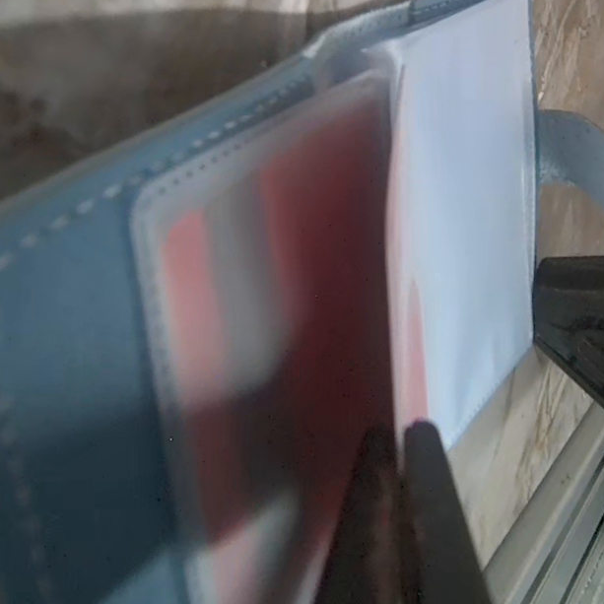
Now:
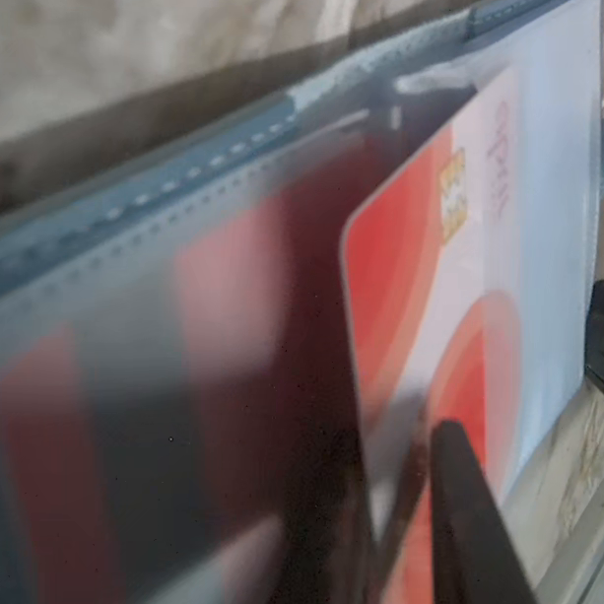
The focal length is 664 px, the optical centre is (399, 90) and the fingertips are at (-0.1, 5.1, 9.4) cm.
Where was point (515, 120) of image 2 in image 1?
[452, 95]
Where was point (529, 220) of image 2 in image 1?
[469, 193]
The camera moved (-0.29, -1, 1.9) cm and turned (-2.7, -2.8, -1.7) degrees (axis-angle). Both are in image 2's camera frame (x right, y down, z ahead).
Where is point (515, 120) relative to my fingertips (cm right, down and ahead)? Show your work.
In image 1: (452, 95)
Lens distortion: small
With the camera's turn undone = (452, 95) rotated by (2.7, 2.8, 1.7) degrees = (485, 66)
Shift in y = 66 - 120 = -54 px
Pixels from centre = 66 - 90 = -24 px
Depth = (focal length * move down - pixels from centre * move ahead) / shift = (664 * (-1) - (-24) * 1.9) / (-54) = (-664 - (-45.6)) / (-54) = -618.4 / (-54) = 11.5 cm
Right of the camera = (x - centre x) * depth / focal length = (515 - 399) * 11.5 / 664 = 2.0 cm
Down from the camera = (y - centre y) * depth / focal length = (120 - 90) * 11.5 / 664 = 0.5 cm
Offset = (right, down, depth) - fingertips = (2.0, 0.5, 11.5) - (-0.1, 5.1, 9.4) = (2.1, -4.6, 2.1) cm
Between the fingers? no
